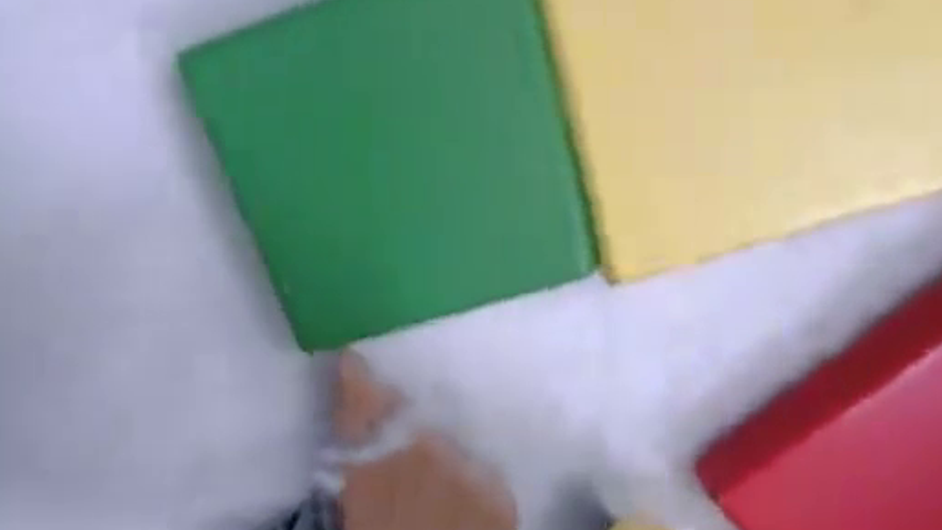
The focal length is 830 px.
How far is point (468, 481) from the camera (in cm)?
11.3
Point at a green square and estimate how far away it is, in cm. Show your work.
Position in the image: (385, 125)
Opposite edges: (240, 206), (558, 100)
Span in pixels = √((558 − 240)² + (206 − 100)²) = 335 px
Physical span ≈ 3.5 cm
Distance from the camera = focal length × physical span / span in pixels = 830 × 3.5 / 335 = 8.7 cm
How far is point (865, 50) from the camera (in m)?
0.083
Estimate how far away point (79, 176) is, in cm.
9.7
